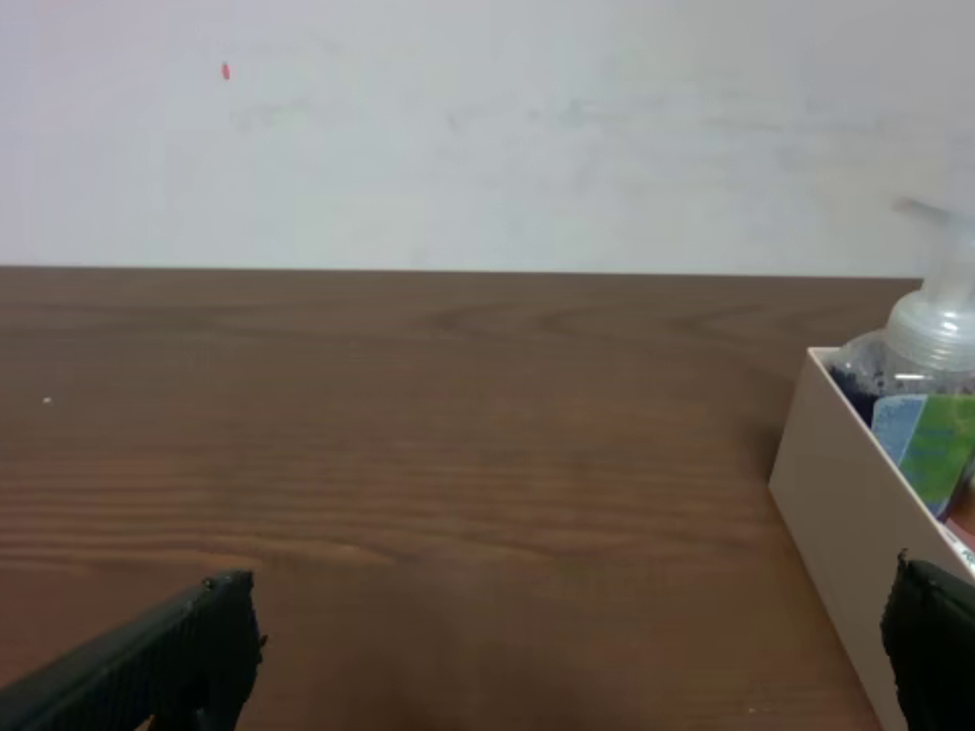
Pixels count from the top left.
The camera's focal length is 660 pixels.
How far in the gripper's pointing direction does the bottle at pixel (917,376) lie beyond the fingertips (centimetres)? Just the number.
18.7
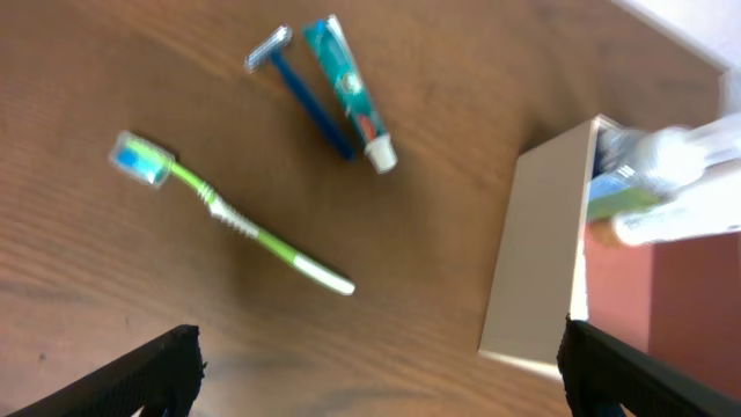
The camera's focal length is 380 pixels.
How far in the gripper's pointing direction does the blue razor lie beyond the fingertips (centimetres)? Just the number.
25.2
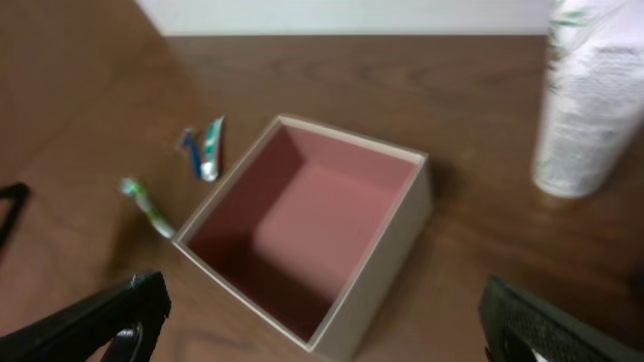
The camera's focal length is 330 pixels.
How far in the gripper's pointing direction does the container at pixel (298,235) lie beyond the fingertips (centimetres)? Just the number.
26.3
